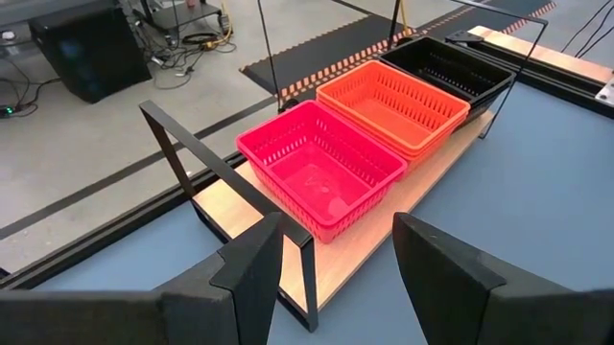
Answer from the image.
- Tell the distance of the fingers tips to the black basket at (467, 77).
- 17.7 inches away.
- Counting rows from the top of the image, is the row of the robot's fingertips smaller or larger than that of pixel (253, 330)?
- The row number is smaller for the robot's fingertips.
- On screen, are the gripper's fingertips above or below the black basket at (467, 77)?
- In the picture, the gripper's fingertips are below the black basket at (467, 77).
